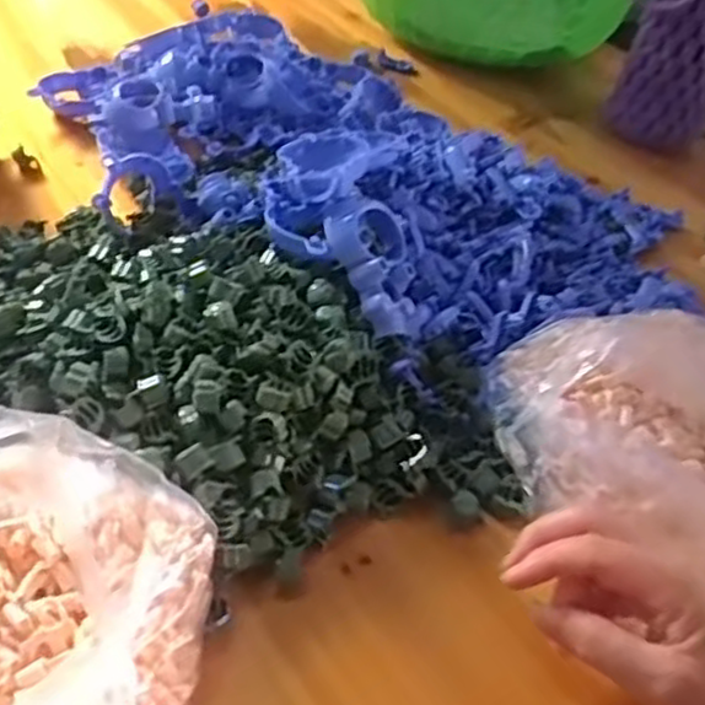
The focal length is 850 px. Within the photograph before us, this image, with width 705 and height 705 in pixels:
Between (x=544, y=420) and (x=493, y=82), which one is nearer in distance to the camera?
(x=544, y=420)

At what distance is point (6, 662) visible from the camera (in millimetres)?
366

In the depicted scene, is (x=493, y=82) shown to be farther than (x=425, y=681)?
Yes

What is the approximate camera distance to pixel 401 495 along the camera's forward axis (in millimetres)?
470

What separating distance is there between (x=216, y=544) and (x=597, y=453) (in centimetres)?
21.2

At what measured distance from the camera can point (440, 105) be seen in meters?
0.881

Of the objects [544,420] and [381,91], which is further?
[381,91]

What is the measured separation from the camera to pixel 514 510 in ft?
1.544

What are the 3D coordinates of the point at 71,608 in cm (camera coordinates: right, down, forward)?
(-12.6, 11.5, 38.2)

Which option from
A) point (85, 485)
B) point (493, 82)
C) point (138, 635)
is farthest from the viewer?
point (493, 82)

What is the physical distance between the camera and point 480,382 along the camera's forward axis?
1.717ft

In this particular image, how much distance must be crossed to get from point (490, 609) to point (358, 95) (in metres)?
0.481

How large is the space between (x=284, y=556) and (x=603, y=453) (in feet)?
0.596

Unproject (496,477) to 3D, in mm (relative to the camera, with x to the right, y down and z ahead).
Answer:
(79, 68, 485)

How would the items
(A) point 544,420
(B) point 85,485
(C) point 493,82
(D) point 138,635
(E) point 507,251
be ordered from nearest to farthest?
(D) point 138,635
(B) point 85,485
(A) point 544,420
(E) point 507,251
(C) point 493,82

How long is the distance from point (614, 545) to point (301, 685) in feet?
0.504

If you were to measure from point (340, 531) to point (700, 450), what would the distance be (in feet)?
0.712

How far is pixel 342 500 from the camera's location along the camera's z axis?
452 millimetres

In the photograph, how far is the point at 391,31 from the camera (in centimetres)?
92.4

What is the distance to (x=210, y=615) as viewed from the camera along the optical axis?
407mm

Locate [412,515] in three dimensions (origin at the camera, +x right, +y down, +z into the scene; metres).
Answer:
(0.031, 0.087, 0.471)

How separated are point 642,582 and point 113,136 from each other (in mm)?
525

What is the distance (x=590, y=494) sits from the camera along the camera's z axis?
0.472 metres
